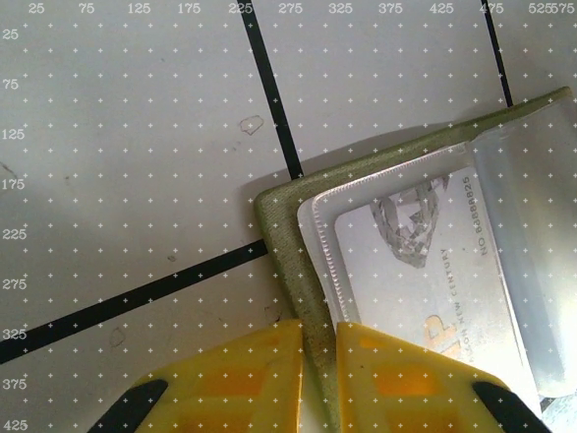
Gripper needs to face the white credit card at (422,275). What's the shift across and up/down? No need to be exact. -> 3 centimeters to the right, 0 centimeters up
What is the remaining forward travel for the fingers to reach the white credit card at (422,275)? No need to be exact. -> Roughly 2 centimeters
